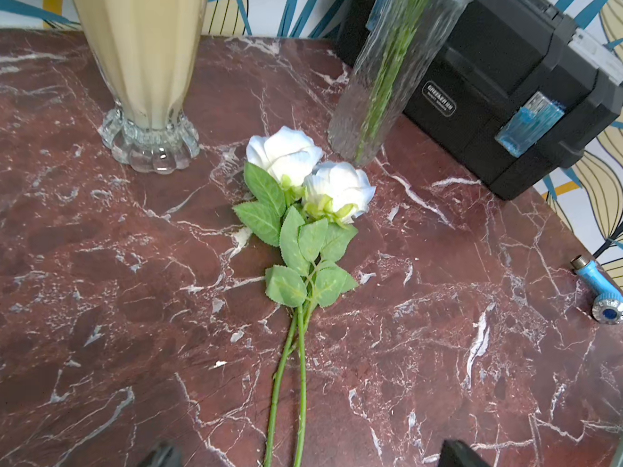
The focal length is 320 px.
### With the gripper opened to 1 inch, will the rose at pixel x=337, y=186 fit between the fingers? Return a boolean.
False

